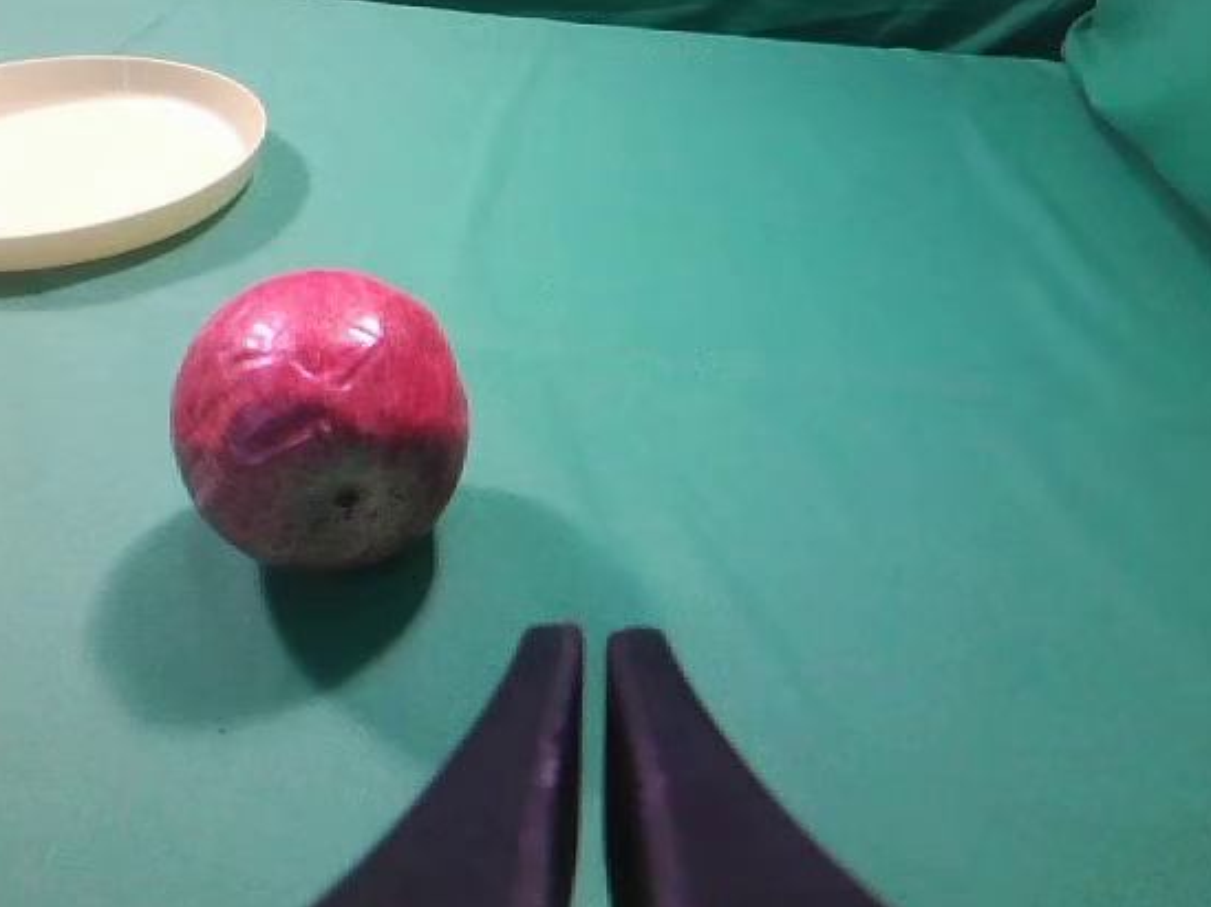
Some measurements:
Question: Width of the apple at x=320, y=420 greater than 0.1 meters?
Answer: nope

Question: What distance is the apple at x=320, y=420 from the camera at?
Answer: 0.267 meters

